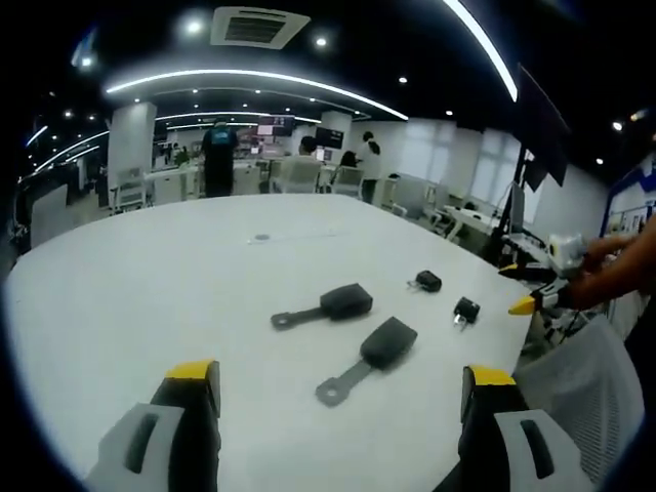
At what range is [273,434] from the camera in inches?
6.02

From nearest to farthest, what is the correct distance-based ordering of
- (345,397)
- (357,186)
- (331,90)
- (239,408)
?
(239,408), (345,397), (357,186), (331,90)

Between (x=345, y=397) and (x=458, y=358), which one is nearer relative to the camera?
(x=345, y=397)

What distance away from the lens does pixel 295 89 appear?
414.1 cm

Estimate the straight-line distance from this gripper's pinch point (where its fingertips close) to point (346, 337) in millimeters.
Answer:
181

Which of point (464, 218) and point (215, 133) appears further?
point (215, 133)

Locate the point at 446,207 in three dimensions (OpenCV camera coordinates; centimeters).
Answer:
(111.3, -58.9, 198.4)

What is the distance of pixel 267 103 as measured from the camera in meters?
4.973

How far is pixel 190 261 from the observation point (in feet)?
1.284

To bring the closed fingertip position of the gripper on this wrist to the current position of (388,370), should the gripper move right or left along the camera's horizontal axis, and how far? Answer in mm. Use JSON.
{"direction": "right", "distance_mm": 61}

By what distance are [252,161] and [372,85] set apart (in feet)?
10.986

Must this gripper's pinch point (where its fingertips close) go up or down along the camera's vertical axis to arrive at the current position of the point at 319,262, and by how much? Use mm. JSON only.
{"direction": "up", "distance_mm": 63}

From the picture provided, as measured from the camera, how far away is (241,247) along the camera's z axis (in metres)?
0.493

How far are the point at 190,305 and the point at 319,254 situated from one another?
1.033ft

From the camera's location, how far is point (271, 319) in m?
0.291

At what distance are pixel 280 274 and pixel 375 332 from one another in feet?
0.737

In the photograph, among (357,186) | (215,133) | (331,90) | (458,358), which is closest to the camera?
(458,358)

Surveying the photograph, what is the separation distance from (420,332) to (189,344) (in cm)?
34.0

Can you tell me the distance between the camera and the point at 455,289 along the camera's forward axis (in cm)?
46.1

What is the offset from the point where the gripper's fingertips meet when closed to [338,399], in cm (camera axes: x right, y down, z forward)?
(-0.3, 8.7, 8.7)

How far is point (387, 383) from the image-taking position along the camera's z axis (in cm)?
22.8

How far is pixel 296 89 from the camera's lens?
413.8 centimetres

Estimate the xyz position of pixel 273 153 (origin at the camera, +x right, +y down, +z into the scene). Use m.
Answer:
(-1.101, -1.890, 3.211)

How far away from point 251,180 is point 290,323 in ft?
10.821

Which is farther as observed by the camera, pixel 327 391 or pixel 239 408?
pixel 327 391

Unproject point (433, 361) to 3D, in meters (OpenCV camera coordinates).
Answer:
(0.134, 0.136, 0.264)

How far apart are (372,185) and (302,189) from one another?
6.022ft
